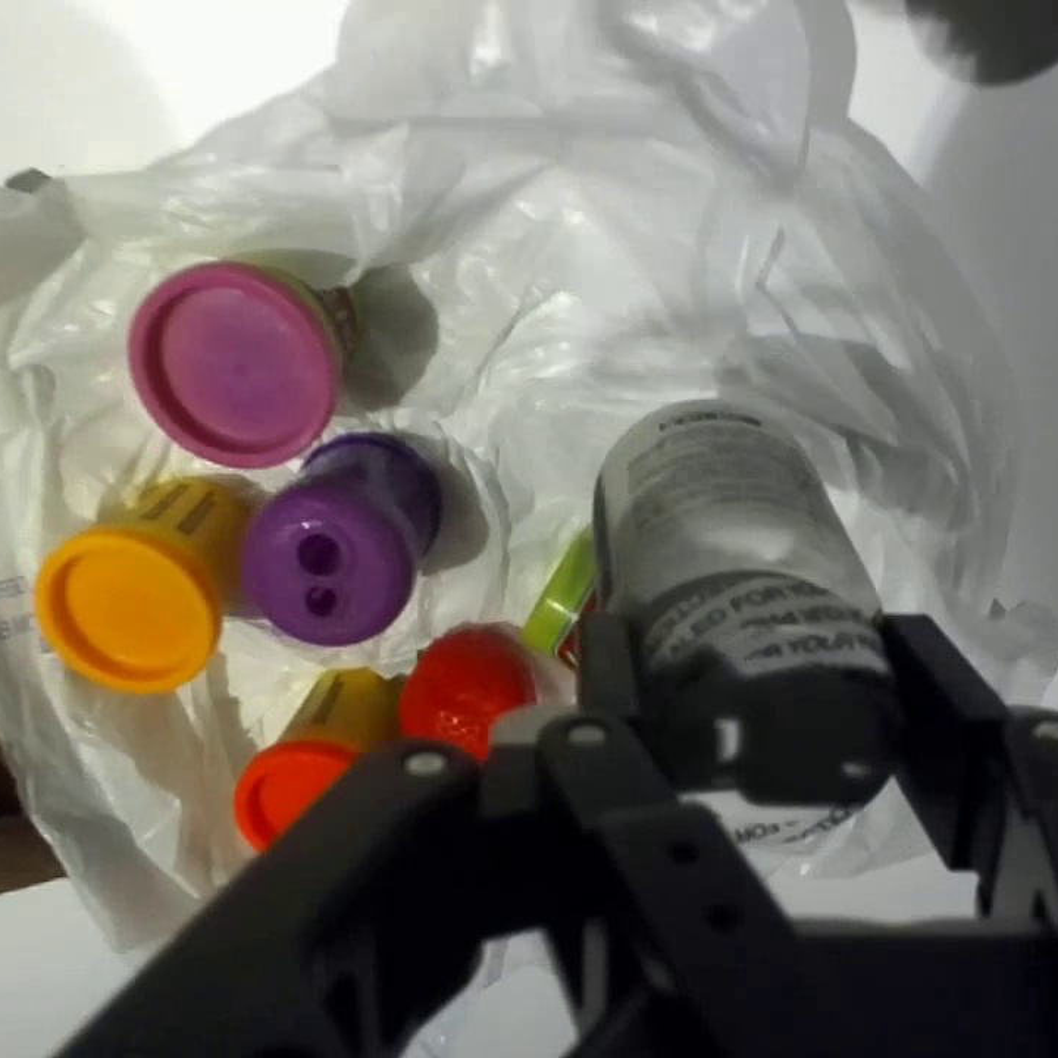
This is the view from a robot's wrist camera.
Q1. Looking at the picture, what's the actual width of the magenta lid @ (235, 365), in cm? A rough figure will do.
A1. 5 centimetres

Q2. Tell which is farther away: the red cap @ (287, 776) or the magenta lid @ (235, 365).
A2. the red cap

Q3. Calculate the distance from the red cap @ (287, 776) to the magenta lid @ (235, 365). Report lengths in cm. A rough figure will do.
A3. 13 centimetres

